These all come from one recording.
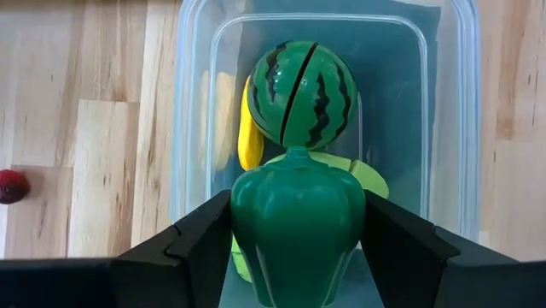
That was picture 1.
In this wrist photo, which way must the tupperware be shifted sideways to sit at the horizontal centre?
left
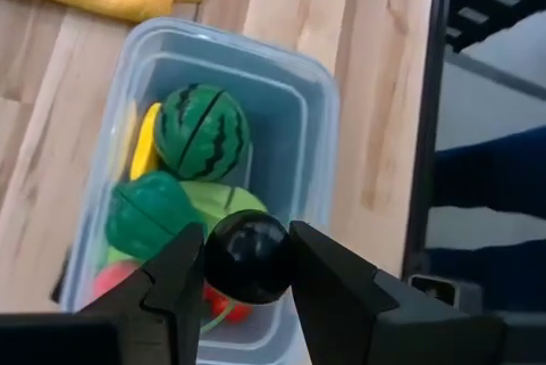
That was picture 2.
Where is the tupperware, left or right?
left
